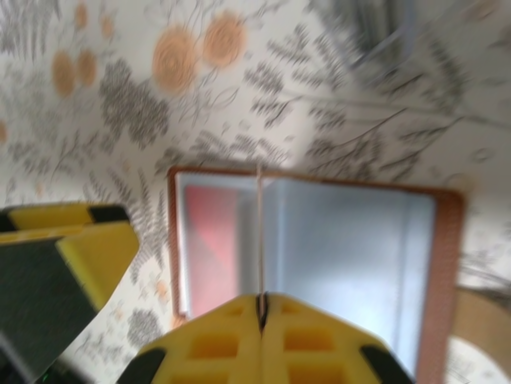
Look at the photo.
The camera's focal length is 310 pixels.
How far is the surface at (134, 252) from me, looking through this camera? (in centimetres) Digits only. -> 15.7
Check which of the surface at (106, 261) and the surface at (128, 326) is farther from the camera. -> surface at (128, 326)
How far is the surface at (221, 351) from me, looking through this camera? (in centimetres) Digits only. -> 7.2
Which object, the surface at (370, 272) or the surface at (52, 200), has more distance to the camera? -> surface at (52, 200)
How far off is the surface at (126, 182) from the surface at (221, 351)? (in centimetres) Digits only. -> 20.5
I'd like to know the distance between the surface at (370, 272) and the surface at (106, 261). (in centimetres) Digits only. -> 12.0
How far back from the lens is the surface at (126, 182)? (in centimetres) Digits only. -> 24.8
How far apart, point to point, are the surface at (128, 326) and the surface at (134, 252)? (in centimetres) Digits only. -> 16.6
